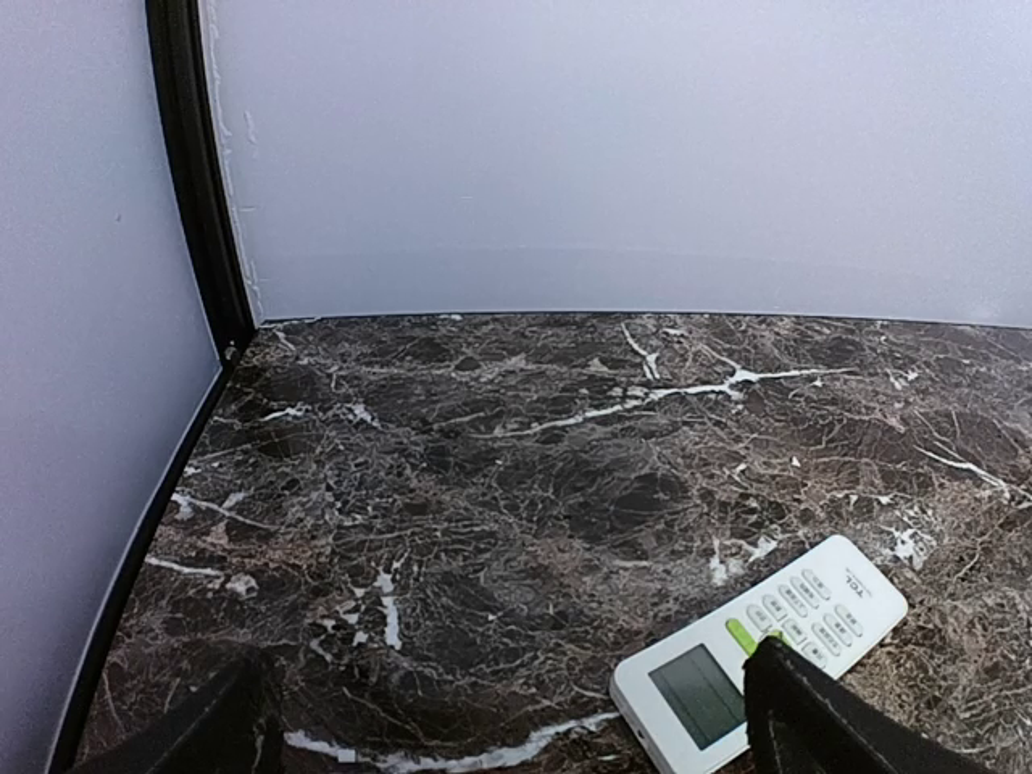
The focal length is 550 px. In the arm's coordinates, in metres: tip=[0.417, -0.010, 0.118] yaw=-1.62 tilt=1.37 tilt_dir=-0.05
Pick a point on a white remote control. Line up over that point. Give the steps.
White remote control: at (829, 603)
Spot straight below the gripper: below the image
Error right in the image ~ 0.137 m
Error up in the image ~ 0.063 m
Image right, in the arm's axes = (cos(yaw), sin(yaw)) = (cos(-1.62), sin(-1.62)) = (-0.049, -0.999)
Image up, in the arm's axes = (-sin(yaw), cos(yaw)) = (0.999, -0.049)
Move = error right * image right + error up * image up = 0.137 * (-0.049, -0.999) + 0.063 * (0.999, -0.049) = (0.056, -0.140) m
Goal = tip + move = (0.417, -0.010) + (0.056, -0.140) = (0.473, -0.150) m
Length of the move = sqrt(0.056**2 + (-0.140)**2) = 0.151 m
Lined up before moving (within 0.02 m)? 0.151 >= 0.02, so no
